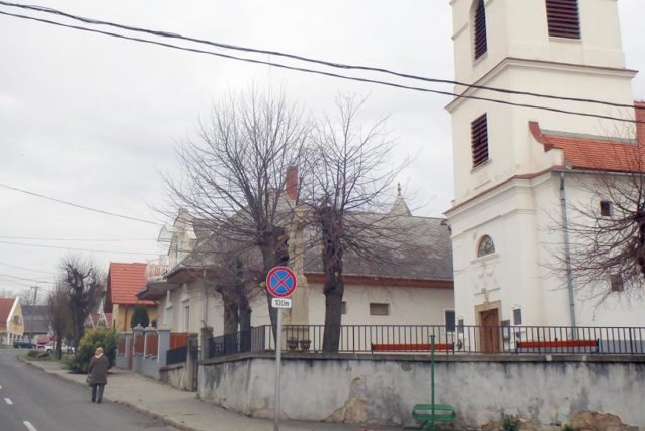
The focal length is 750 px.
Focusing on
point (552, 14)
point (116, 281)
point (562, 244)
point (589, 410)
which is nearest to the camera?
point (589, 410)

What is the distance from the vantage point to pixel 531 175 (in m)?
24.4

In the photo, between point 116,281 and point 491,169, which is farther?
point 116,281

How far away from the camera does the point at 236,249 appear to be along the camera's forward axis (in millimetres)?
19720

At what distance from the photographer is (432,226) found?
123 feet

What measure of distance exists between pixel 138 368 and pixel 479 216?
57.3 feet

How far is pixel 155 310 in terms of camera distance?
45.7 metres

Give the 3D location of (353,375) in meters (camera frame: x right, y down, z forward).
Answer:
(0.67, 3.48, 16.53)

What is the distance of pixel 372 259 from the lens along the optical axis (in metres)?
18.7

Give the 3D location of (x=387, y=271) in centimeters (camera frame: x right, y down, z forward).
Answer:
(167, 144, 1966)

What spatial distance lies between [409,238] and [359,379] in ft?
20.8

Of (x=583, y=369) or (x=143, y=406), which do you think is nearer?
(x=583, y=369)

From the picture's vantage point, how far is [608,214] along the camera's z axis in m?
20.8

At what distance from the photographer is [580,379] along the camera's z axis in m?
15.6

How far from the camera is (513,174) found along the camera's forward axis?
2511cm

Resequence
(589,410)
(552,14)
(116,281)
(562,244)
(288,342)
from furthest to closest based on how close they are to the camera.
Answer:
1. (116,281)
2. (552,14)
3. (562,244)
4. (288,342)
5. (589,410)

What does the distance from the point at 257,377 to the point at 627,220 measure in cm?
873

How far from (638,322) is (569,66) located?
8.94m

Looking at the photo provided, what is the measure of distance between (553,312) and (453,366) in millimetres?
8293

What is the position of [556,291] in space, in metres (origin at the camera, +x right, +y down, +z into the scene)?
(7.02, 2.28, 23.13)

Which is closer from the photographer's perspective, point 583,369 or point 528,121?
point 583,369

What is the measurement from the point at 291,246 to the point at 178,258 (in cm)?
1489

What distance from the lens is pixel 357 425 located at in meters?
16.2
